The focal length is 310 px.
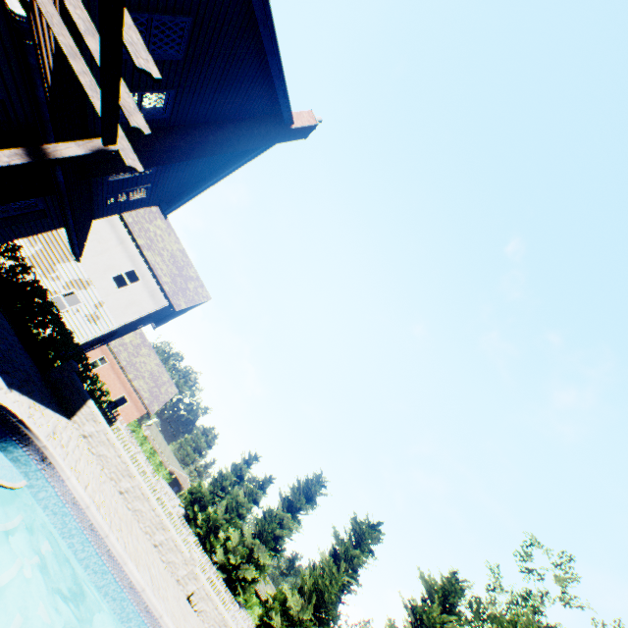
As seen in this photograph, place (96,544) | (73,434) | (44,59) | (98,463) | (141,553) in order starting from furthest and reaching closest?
1. (98,463)
2. (73,434)
3. (141,553)
4. (96,544)
5. (44,59)

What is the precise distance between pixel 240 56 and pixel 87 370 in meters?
14.0

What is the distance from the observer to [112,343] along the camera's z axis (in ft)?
119

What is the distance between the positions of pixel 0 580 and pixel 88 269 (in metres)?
17.7

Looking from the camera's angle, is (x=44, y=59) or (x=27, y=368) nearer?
(x=44, y=59)

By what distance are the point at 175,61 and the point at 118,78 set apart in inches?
222

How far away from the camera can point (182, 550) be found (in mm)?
12477

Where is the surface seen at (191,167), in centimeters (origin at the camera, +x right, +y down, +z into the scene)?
(-482, -579, 1240)

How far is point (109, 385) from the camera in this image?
117 feet

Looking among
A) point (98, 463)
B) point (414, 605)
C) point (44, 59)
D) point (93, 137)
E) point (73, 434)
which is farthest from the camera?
point (414, 605)

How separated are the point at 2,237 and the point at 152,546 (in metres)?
12.4

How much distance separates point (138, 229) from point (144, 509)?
57.3 ft

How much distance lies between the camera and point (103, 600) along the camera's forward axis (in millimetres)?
7246

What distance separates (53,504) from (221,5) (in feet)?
37.3

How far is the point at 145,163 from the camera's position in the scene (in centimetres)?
948

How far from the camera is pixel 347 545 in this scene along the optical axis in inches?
926

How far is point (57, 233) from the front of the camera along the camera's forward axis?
18.8 metres

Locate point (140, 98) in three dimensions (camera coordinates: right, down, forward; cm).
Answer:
(-432, -537, 783)

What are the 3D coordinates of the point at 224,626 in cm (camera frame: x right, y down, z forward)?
(-368, 1282, 1288)

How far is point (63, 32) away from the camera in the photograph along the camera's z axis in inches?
154

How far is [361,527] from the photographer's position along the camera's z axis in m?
24.3

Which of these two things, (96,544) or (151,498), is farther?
(151,498)

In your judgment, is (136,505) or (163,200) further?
(163,200)
